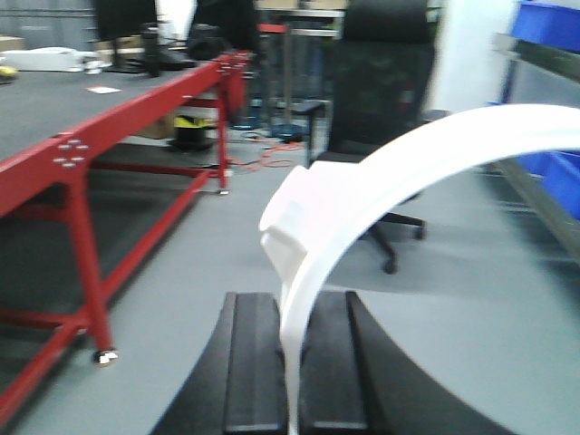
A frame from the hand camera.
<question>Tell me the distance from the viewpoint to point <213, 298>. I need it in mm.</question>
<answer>approximately 1816 mm</answer>
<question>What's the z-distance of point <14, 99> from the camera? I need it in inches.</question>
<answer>approximately 61.4 in</answer>
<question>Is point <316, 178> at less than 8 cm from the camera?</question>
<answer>no</answer>
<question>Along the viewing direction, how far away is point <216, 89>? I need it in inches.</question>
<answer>approximately 94.9 in</answer>
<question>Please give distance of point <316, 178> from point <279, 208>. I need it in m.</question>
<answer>approximately 0.013 m</answer>
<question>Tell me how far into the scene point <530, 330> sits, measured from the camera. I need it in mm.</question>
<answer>approximately 1675 mm</answer>
